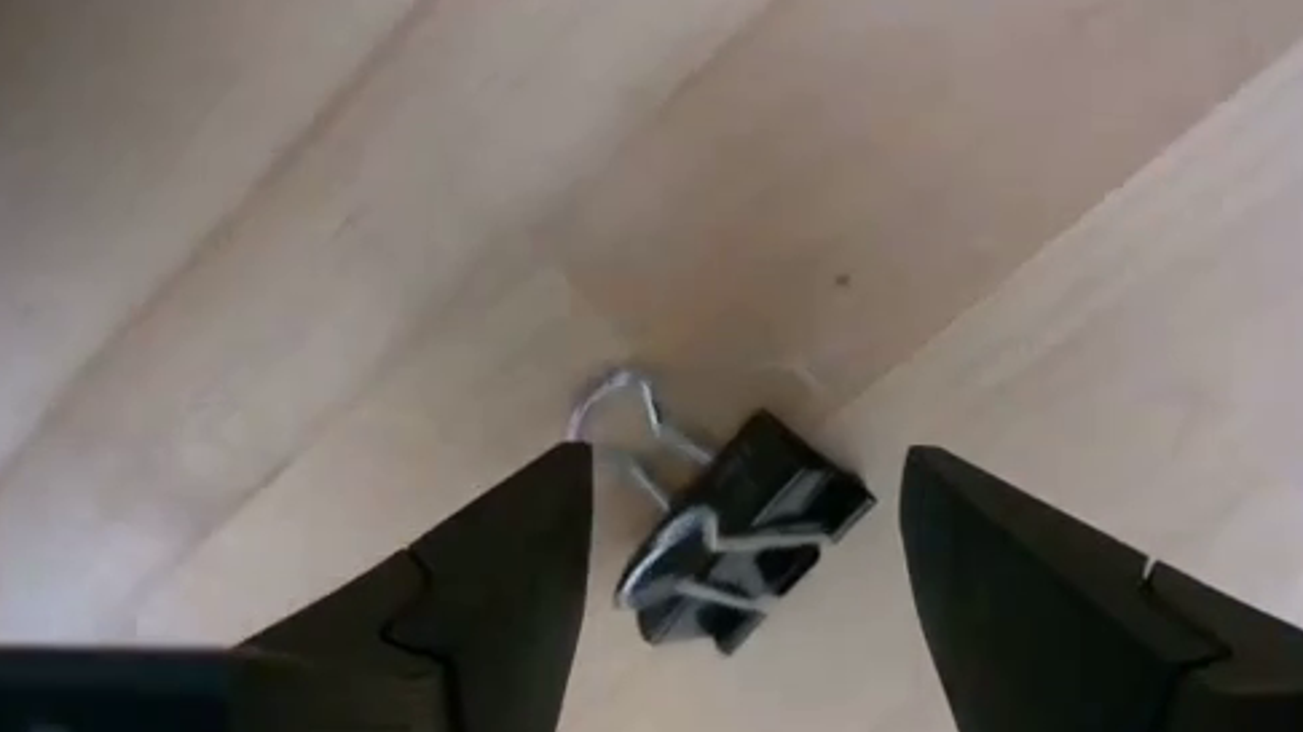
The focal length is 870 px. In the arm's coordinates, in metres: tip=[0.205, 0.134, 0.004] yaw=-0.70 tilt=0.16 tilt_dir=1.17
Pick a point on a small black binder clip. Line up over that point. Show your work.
Small black binder clip: pixel (768, 505)
Going straight down, the gripper lands at: (737, 467)
Gap right in the picture ≈ 0.005 m
Gap up in the picture ≈ -0.005 m
Picture right, in the arm's axes = (cos(yaw), sin(yaw)) = (cos(-0.70), sin(-0.70)) = (0.765, -0.644)
Picture up, in the arm's axes = (-sin(yaw), cos(yaw)) = (0.644, 0.765)
Move = gap right × picture right + gap up × picture up = 0.005 × (0.765, -0.644) + (-0.005) × (0.644, 0.765) = (0.001, -0.007) m
New position = tip + move = (0.205, 0.134) + (0.001, -0.007) = (0.206, 0.127) m
Distance to move = √(0.001² + (-0.007)²) = 0.007 m
Lined up before moving (within 0.02 m)? 0.007 < 0.02, so yes
